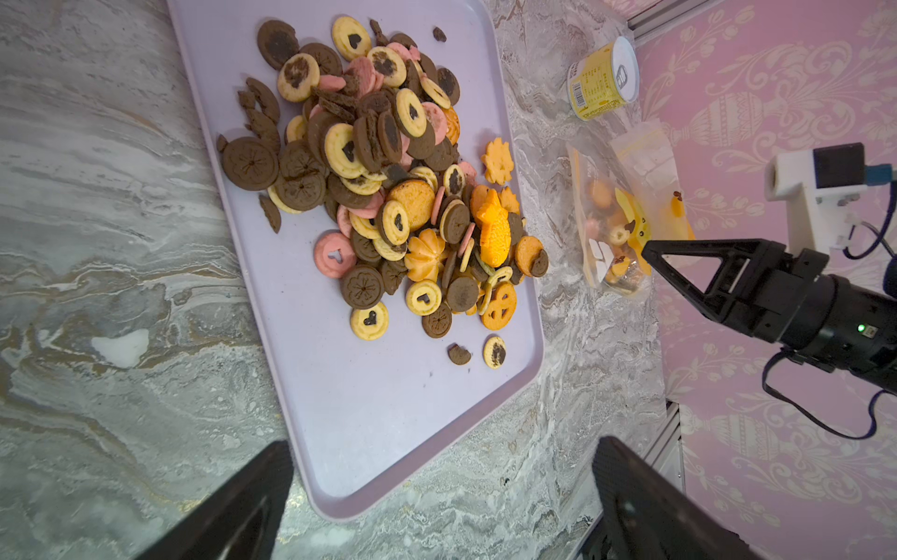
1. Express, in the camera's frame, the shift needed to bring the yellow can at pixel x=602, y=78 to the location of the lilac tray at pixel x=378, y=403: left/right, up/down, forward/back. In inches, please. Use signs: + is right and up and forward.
-9.9, -12.8, -5.8
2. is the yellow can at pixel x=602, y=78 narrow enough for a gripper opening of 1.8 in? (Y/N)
N
